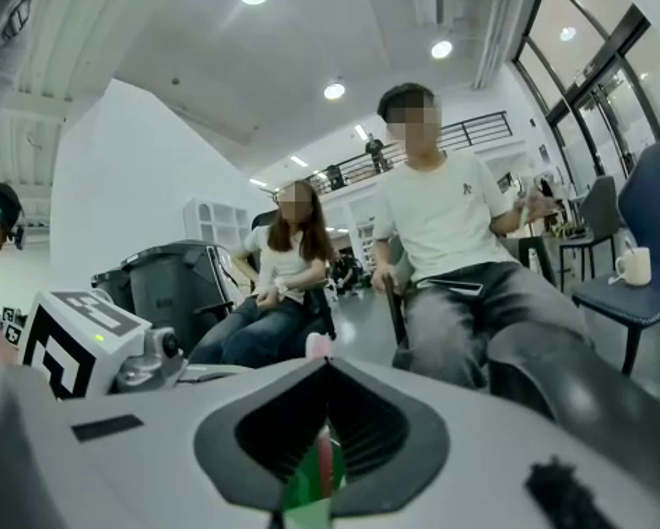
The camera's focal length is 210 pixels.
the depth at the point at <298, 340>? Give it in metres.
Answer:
0.78m
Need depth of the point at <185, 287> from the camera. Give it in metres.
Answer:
1.08m
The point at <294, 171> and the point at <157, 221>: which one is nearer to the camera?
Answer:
The point at <157, 221>
